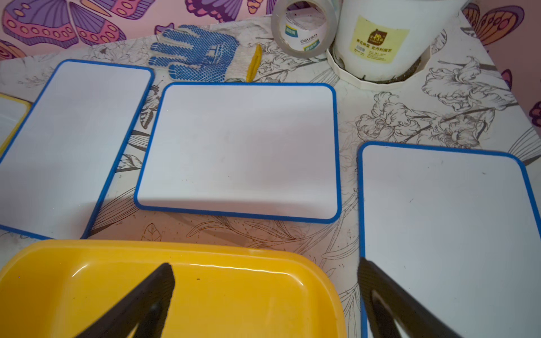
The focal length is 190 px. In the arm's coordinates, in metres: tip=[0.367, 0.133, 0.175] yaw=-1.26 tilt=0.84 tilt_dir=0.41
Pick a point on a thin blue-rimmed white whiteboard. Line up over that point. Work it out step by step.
Thin blue-rimmed white whiteboard: at (241, 156)
Spot straight below the gripper: (278, 260)
Offset right in the picture ≈ -0.059 m
Offset up in the picture ≈ 0.131 m
Picture right, in the arm's axes = (cos(yaw), sin(yaw)) = (cos(-1.26), sin(-1.26)) = (0.306, -0.952)
Picture up, in the arm's axes = (-sin(yaw), cos(yaw)) = (0.952, 0.306)
Move = offset right · picture right + offset up · picture up = -0.059 · (0.306, -0.952) + 0.131 · (0.952, 0.306) = (0.107, 0.096) m
Goal = tip + move = (0.367, 0.133) + (0.107, 0.096) = (0.474, 0.229) m
Length of the move = √(0.107² + 0.096²) = 0.144 m
Already lined up (within 0.02 m)? 0.144 ≥ 0.02, so no
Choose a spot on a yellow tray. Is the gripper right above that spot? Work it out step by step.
Yellow tray: at (245, 292)
Spot straight below the gripper: (278, 260)
Offset right in the picture ≈ -0.045 m
Offset up in the picture ≈ -0.040 m
Picture right, in the arm's axes = (cos(yaw), sin(yaw)) = (cos(-1.26), sin(-1.26)) = (0.306, -0.952)
Picture up, in the arm's axes = (-sin(yaw), cos(yaw)) = (0.952, 0.306)
Move = offset right · picture right + offset up · picture up = -0.045 · (0.306, -0.952) + (-0.040) · (0.952, 0.306) = (-0.052, 0.031) m
Goal = tip + move = (0.367, 0.133) + (-0.052, 0.031) = (0.315, 0.164) m
Length of the move = √((-0.052)² + 0.031²) = 0.061 m
Lined up (within 0.02 m)? 0.061 ≥ 0.02, so no
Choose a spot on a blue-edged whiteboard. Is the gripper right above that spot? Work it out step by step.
Blue-edged whiteboard: at (449, 222)
Spot straight below the gripper: (278, 260)
Offset right in the picture ≈ 0.215 m
Offset up in the picture ≈ 0.039 m
Picture right, in the arm's axes = (cos(yaw), sin(yaw)) = (cos(-1.26), sin(-1.26)) = (0.306, -0.952)
Picture up, in the arm's axes = (-sin(yaw), cos(yaw)) = (0.952, 0.306)
Move = offset right · picture right + offset up · picture up = 0.215 · (0.306, -0.952) + 0.039 · (0.952, 0.306) = (0.103, -0.193) m
Goal = tip + move = (0.367, 0.133) + (0.103, -0.193) = (0.470, -0.060) m
Length of the move = √(0.103² + (-0.193)²) = 0.219 m
Lined up (within 0.02 m)? 0.219 ≥ 0.02, so no
